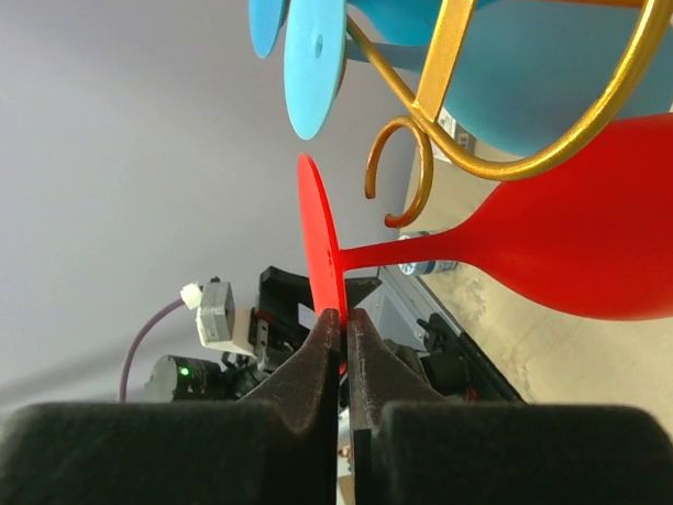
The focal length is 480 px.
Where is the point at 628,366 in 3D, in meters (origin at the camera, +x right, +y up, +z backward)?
(0.281, -0.110, -0.445)

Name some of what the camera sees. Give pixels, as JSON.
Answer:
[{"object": "curled gold hook", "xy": [427, 174]}]

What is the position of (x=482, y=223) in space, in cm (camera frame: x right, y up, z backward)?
(5.0, 1.0, -16.3)

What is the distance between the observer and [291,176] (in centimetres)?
76.1

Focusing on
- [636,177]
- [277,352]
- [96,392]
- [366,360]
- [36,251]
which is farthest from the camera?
[96,392]

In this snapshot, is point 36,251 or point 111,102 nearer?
point 111,102

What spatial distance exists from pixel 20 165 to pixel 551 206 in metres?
0.681

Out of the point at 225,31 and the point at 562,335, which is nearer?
the point at 562,335

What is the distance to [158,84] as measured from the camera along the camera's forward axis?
62.9cm

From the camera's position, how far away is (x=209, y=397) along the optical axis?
455mm

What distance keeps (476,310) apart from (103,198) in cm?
54.8

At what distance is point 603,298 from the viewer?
0.523 ft

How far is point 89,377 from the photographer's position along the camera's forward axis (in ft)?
2.761

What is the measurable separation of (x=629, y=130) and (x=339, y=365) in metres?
0.134

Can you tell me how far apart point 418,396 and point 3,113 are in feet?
2.269

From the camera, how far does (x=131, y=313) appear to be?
79.7cm

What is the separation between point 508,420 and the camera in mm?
33

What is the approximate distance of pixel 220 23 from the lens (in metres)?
0.615
